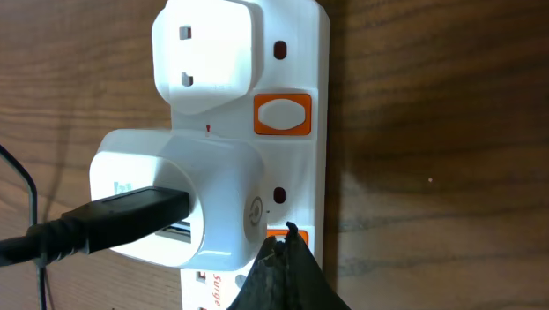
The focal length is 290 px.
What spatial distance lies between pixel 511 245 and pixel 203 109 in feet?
0.42

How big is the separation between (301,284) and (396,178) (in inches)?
2.79

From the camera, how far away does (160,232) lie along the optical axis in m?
0.10

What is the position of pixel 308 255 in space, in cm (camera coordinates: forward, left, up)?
(7.8, -0.9, -2.7)

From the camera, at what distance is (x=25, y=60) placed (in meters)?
0.20

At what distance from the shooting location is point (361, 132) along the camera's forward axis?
120 millimetres

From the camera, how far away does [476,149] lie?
10.5cm

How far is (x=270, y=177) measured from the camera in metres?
0.11

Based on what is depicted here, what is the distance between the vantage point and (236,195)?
0.285ft

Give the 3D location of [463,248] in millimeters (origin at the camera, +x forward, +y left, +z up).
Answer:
(112, -74, -37)

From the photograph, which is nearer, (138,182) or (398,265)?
(138,182)

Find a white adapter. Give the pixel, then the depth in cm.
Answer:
[225, 196], 8.6 cm

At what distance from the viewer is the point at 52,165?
0.21 metres

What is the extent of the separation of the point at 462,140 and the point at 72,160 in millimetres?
231

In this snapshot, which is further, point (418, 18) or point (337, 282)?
point (337, 282)

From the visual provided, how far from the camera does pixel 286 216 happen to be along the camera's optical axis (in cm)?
11.5

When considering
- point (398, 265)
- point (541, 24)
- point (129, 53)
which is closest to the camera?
point (541, 24)

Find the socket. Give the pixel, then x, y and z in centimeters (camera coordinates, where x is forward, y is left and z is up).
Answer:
[315, 50], at (10.4, -1.5, 3.8)

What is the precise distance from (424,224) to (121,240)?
109mm
